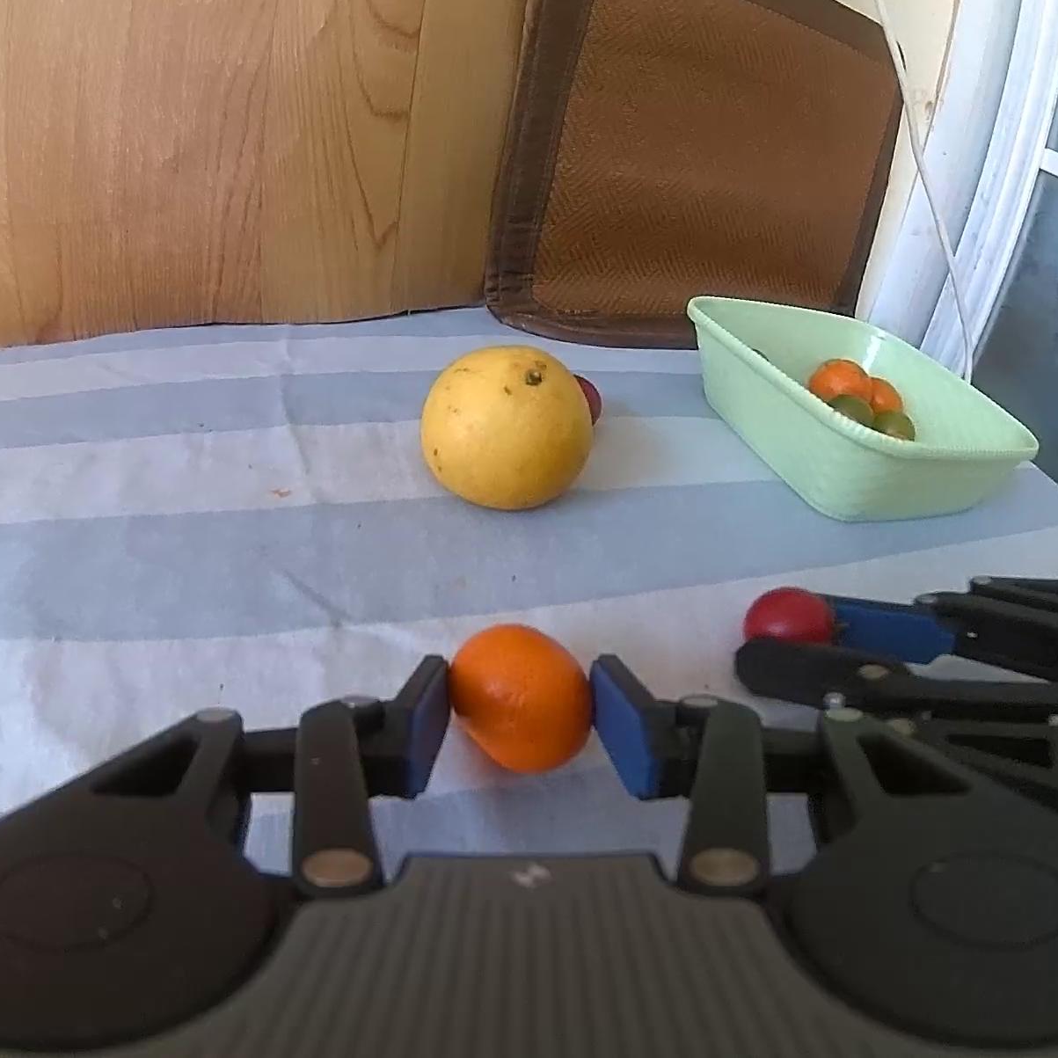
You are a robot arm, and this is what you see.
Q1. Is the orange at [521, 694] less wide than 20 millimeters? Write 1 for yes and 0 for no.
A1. 0

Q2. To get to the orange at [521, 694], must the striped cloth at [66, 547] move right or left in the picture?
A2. right

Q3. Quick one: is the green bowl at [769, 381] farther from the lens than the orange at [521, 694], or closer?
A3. farther

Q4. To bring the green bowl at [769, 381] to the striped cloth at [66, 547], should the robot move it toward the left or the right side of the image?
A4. left

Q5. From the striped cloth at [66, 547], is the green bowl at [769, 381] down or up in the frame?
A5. up

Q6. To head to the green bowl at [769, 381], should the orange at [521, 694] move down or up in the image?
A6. up

